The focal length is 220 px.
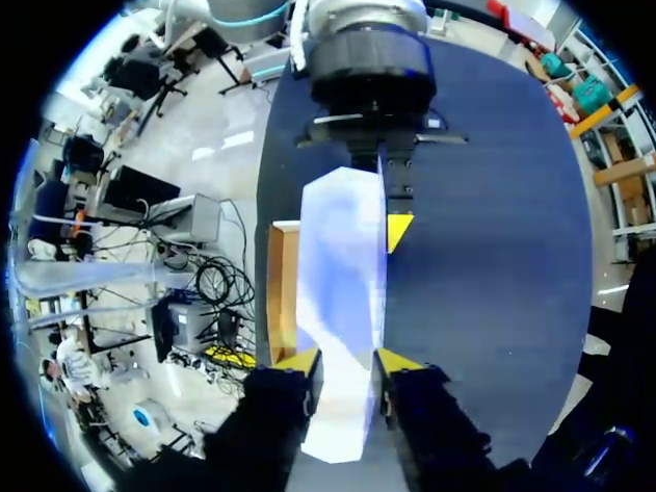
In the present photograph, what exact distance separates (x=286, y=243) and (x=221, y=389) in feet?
4.741

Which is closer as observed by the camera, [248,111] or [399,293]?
[399,293]

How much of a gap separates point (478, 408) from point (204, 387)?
168.3 cm

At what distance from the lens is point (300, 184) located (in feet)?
1.034

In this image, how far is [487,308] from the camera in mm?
248

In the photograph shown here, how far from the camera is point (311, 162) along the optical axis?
1.037 ft

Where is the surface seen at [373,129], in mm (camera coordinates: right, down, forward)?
(32, -86, 141)

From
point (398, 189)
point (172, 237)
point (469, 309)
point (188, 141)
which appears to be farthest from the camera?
point (188, 141)

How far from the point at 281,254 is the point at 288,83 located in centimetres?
34.7

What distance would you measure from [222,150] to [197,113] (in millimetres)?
721

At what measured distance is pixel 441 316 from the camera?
261 millimetres

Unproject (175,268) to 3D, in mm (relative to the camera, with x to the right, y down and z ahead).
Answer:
(-816, 100, 947)

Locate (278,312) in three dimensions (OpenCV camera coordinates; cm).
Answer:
(-7.0, 9.0, 28.5)

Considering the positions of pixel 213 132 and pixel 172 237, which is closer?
pixel 172 237

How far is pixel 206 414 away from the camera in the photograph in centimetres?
114.5

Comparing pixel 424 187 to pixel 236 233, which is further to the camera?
pixel 236 233

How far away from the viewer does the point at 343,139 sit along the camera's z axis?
0.149 meters

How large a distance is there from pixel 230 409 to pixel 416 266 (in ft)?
5.330

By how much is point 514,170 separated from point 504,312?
0.803 ft

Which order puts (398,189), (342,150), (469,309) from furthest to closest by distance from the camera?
(342,150) > (469,309) > (398,189)

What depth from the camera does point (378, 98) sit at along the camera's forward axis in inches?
4.15

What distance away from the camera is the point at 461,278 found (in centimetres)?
26.1

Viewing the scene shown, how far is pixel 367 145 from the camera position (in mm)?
150
